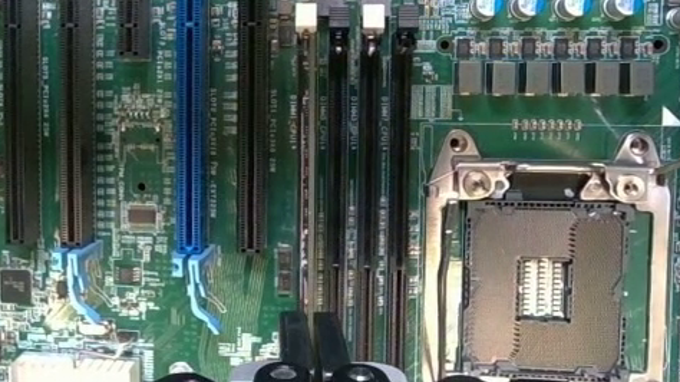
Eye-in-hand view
Operator: Which way should I push the ram to get it closer to the empty CPU socket: left or right, from the camera's view?
Robot: Right
Operator: If this photo were mirrored horizontally, would the empty CPU socket appear to the right or left of the ram?
Robot: Left
Operator: If pixels are streamed from the bottom row upward, does the ram arrive after the empty CPU socket?
Robot: Yes
Operator: Taking image rows numbered from the top, is the row of the empty CPU socket minus the row of the ram negative or positive?
Robot: Positive
